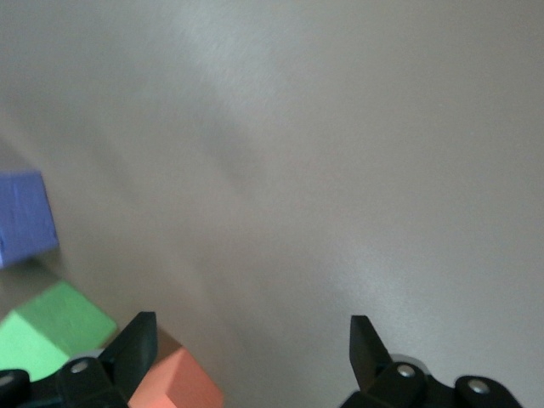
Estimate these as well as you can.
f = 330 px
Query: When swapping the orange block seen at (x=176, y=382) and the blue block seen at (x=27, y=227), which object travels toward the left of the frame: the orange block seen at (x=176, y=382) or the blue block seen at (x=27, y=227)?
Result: the orange block
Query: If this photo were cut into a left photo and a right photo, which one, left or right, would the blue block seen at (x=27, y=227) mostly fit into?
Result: left
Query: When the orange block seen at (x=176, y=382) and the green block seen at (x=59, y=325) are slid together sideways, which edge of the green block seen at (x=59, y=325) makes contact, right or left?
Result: right
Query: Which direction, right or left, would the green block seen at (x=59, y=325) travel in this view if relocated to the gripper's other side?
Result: right
